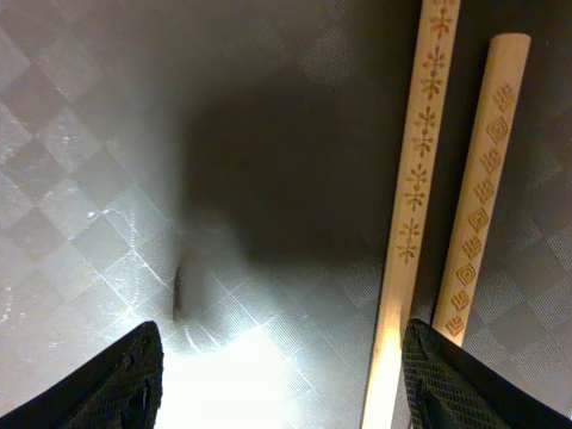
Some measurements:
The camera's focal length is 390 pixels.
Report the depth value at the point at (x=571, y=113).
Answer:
9.7 centimeters
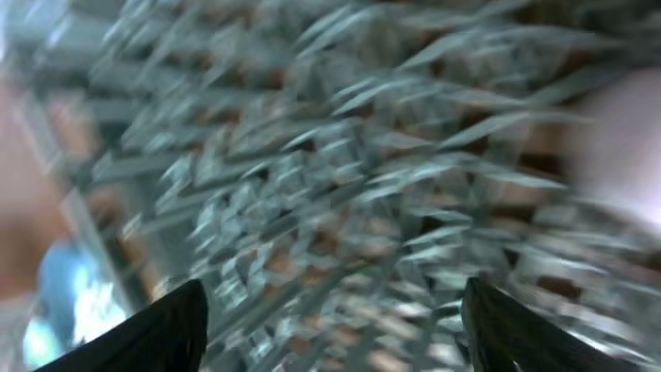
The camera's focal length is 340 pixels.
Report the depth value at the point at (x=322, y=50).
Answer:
23.3 centimeters
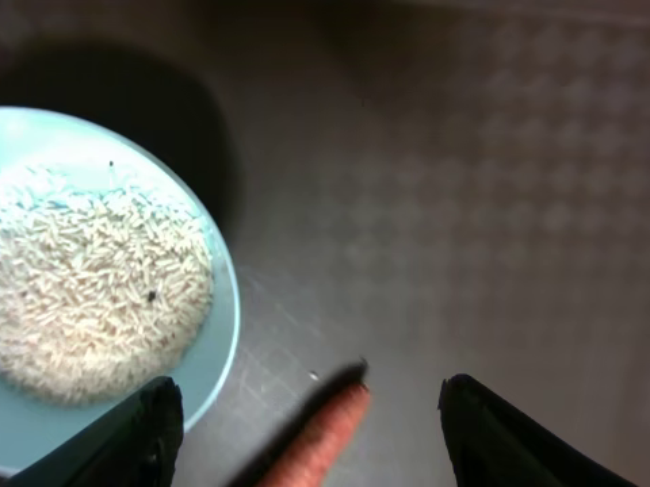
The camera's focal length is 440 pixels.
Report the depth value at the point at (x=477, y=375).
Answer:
21.7 centimeters
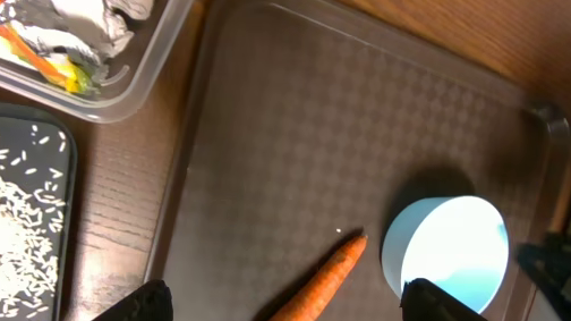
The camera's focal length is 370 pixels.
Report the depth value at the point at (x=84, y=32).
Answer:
21.1 centimeters
